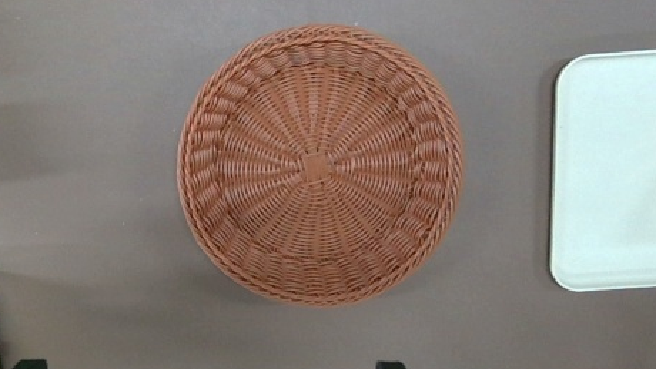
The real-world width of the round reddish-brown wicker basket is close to 28.6 centimeters.
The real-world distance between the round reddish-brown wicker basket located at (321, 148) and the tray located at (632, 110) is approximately 33.9 centimeters.
